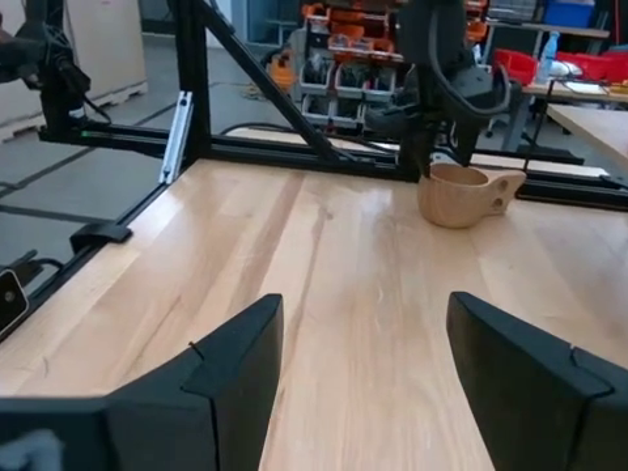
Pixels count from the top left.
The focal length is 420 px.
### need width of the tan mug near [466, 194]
8.2 cm

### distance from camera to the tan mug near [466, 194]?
52.9 cm

